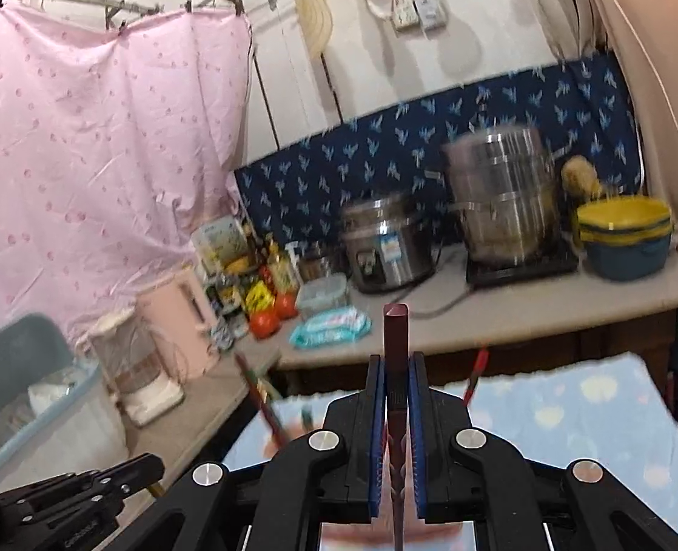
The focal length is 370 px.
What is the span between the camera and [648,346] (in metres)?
0.657

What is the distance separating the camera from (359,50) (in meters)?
1.206

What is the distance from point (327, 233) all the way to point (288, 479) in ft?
4.494

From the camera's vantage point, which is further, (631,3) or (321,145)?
(321,145)

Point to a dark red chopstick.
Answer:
(397, 352)

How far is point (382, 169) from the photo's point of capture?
122.8 cm

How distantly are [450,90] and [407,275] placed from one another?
0.607 metres

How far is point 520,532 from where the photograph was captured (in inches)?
1.77

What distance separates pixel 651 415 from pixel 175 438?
785mm

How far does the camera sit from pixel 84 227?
814 mm

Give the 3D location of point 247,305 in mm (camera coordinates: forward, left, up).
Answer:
(1220, 304, -98)

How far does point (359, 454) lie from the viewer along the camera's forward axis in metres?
0.076

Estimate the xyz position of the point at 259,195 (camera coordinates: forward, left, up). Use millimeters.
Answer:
(1441, 317, 313)

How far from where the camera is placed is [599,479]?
2.04 inches

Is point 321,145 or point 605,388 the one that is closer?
point 605,388

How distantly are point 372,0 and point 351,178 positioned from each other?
0.615 meters

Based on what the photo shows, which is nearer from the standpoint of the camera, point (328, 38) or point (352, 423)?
point (352, 423)

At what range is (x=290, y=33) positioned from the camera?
126.1 centimetres
